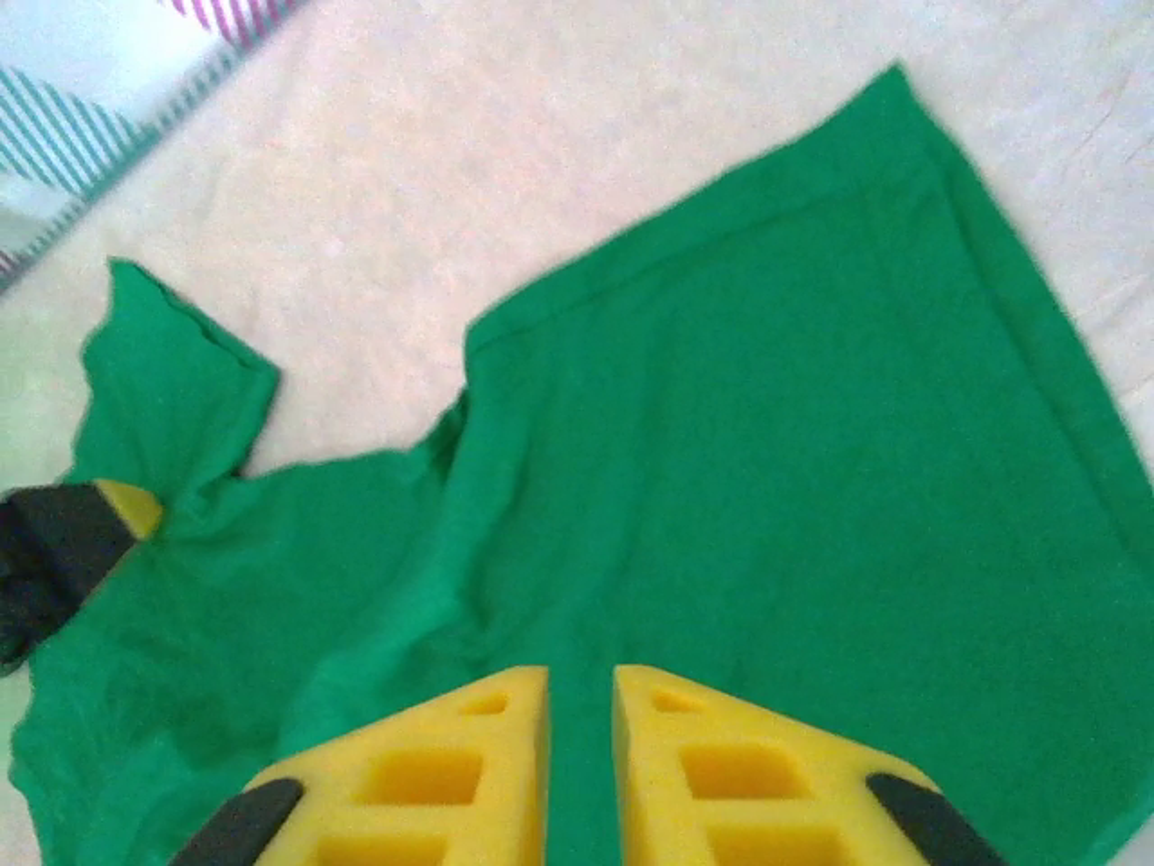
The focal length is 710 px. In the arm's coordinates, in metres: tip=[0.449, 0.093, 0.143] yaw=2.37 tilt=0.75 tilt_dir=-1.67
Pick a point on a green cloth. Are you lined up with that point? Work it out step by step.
Green cloth: at (790, 451)
Spot straight below the gripper: (803, 597)
Offset right in the picture ≈ -0.002 m
Offset up in the picture ≈ 0.042 m
Picture right, in the arm's axes = (cos(yaw), sin(yaw)) = (cos(2.37), sin(2.37)) = (-0.717, 0.697)
Picture up, in the arm's axes = (-sin(yaw), cos(yaw)) = (-0.697, -0.717)
Move = offset right × picture right + offset up × picture up = -0.002 × (-0.717, 0.697) + 0.042 × (-0.697, -0.717) = (-0.028, -0.032) m
New position = tip + move = (0.449, 0.093) + (-0.028, -0.032) = (0.421, 0.061) m
Length of the move = √((-0.028)² + (-0.032)²) = 0.043 m
Lined up (within 0.02 m)? 0.043 ≥ 0.02, so no
